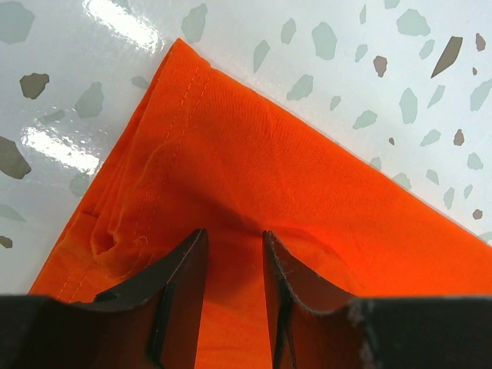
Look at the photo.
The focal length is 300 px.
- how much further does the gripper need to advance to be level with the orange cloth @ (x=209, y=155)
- 3cm
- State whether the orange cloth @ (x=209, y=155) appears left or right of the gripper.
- Left
